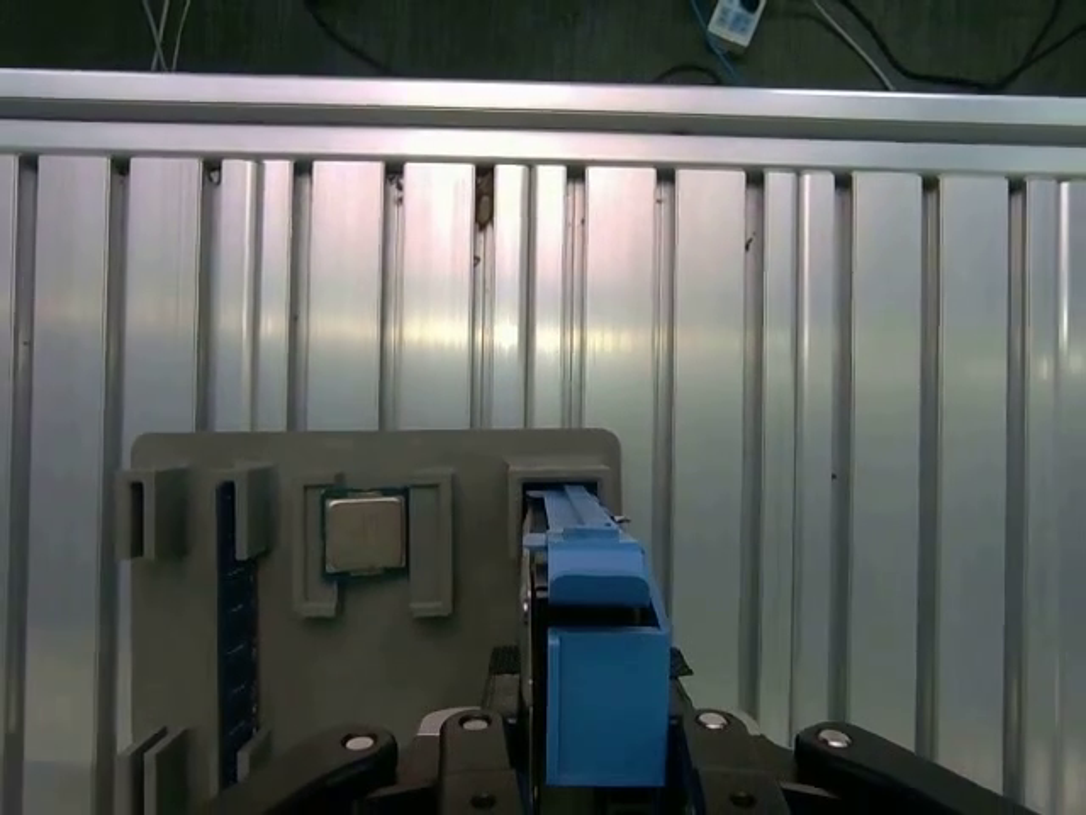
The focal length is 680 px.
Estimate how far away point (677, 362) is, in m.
0.297
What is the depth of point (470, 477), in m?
0.284
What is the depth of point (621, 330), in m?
0.297
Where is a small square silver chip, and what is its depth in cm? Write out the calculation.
Position in the image: (365, 532)
Endpoints: (324, 533), (406, 533)
Size in pixels = 406 - 324 = 82 px
Actual size ≈ 3.2 cm
Distance from the camera = focal length · actual size / size in pixels = 680 · 3.2 / 82 = 26.5 cm
